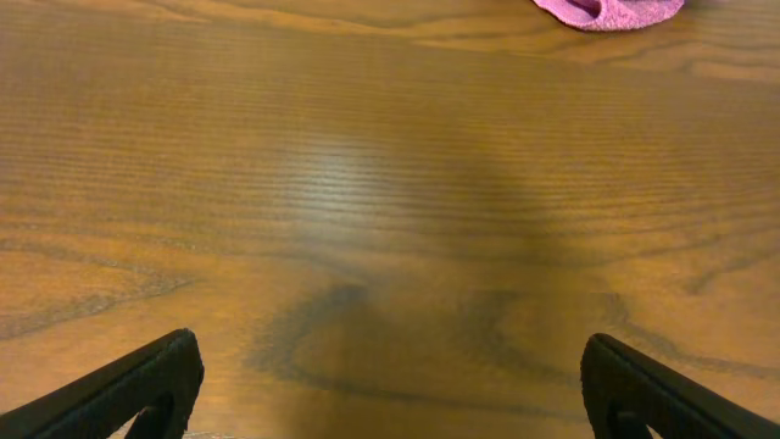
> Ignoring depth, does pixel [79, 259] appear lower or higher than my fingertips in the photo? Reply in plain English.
In the photo, pixel [79, 259] appears higher than the fingertips.
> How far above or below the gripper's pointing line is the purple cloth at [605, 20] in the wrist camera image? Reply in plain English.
In end-effector coordinates, the vertical delta from the gripper's pointing axis to the purple cloth at [605, 20] is 8 centimetres up.
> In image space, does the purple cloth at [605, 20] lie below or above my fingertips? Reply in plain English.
In the picture, the purple cloth at [605, 20] is above the fingertips.
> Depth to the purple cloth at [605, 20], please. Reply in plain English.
The distance between the lens and the purple cloth at [605, 20] is 30 centimetres.
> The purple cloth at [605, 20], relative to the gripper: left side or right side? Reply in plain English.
Measured against the claw, the purple cloth at [605, 20] lies right.
